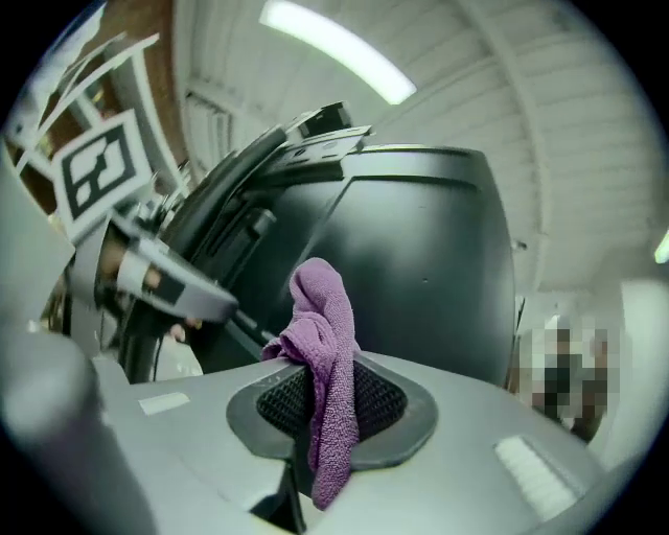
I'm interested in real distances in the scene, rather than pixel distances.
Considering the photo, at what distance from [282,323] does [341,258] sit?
0.112 metres

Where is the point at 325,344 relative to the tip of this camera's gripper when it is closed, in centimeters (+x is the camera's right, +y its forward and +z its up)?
(0.2, -2.4, 1.1)

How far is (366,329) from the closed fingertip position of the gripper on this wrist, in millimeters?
61

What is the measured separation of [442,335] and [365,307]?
82 millimetres

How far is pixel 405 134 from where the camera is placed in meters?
1.163

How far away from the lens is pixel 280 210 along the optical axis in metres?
0.328

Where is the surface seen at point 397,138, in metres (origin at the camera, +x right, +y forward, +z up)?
(0.626, 1.234, 1.285)

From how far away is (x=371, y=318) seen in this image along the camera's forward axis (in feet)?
0.513

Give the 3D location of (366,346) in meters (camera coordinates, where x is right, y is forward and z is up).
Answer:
(0.031, 0.144, -0.077)

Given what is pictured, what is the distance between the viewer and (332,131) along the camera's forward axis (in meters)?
0.531

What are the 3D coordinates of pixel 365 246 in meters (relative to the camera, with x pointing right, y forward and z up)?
(0.041, 0.203, 0.029)

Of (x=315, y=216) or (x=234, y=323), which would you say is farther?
(x=315, y=216)

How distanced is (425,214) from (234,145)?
3.247 m

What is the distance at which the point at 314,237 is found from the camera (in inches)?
9.65

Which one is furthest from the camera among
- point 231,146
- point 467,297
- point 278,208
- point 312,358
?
point 231,146

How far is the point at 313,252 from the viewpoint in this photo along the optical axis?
0.229m

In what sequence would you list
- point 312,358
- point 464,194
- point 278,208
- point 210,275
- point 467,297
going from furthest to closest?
point 278,208 > point 210,275 > point 464,194 > point 467,297 > point 312,358

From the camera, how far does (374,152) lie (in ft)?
1.127

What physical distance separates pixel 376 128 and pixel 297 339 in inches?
73.91

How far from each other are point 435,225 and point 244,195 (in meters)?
0.383

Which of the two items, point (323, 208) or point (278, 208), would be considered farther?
point (278, 208)

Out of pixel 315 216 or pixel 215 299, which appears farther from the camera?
pixel 315 216

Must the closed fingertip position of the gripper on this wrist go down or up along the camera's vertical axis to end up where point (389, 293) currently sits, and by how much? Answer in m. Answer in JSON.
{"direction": "up", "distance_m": 0.027}

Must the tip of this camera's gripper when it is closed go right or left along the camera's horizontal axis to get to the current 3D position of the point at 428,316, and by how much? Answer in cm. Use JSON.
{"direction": "right", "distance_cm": 9.8}

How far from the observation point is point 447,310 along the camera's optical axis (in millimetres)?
132

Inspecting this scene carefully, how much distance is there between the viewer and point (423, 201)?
8.23 inches

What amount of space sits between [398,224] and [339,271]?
105mm
